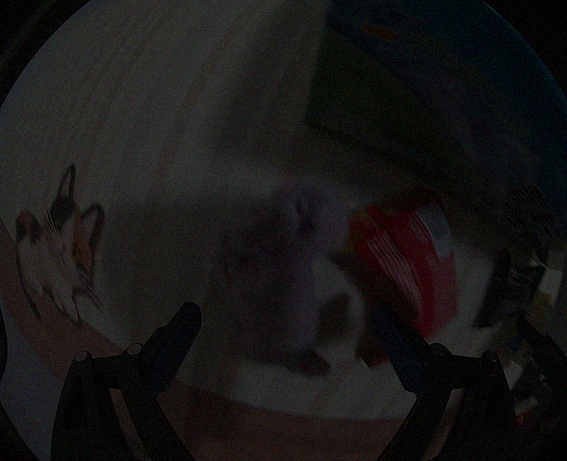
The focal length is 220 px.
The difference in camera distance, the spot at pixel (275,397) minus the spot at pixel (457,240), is 2.1 centimetres.
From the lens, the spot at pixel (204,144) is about 12.1 centimetres away.
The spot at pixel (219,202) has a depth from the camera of 12.6 centimetres.
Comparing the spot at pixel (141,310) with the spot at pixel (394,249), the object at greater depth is the spot at pixel (141,310).
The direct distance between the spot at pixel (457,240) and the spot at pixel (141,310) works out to 25.1 centimetres.
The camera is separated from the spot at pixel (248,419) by 15.2 centimetres.
